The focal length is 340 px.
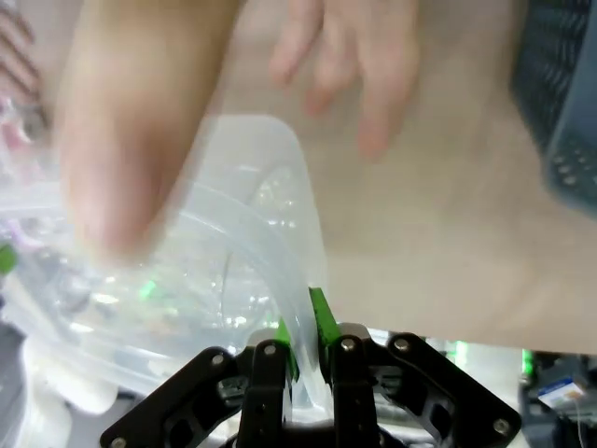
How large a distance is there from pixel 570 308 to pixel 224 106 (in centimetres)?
46.9

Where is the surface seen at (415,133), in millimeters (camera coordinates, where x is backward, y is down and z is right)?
(-268, -82, 99)

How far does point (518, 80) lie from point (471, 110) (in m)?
0.049

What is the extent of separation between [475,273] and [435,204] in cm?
10.5

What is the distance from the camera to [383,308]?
42.2 centimetres

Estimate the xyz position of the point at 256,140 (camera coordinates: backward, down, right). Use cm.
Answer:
(-31.9, -8.7, -4.0)

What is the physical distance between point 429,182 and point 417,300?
0.546 ft

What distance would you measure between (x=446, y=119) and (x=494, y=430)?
0.243 metres

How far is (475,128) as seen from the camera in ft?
0.809

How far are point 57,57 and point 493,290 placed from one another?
61.5cm

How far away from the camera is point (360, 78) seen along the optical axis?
0.252 metres

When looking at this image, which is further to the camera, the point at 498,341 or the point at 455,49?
the point at 498,341

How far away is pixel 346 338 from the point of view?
0.378ft

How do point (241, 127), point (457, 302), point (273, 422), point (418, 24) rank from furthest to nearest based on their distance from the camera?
point (457, 302) → point (241, 127) → point (418, 24) → point (273, 422)

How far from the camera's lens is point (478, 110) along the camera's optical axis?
0.236 meters

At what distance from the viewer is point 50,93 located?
35.9 cm

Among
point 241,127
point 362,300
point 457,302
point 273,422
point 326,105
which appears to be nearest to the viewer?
point 273,422

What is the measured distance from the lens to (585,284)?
29.5cm

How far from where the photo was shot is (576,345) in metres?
0.359

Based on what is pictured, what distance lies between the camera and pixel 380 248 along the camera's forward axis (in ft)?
1.185

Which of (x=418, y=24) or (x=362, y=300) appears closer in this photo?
(x=418, y=24)

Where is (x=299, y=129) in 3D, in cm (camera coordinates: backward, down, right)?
(-30.0, -9.2, 0.1)

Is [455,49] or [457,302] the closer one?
[455,49]
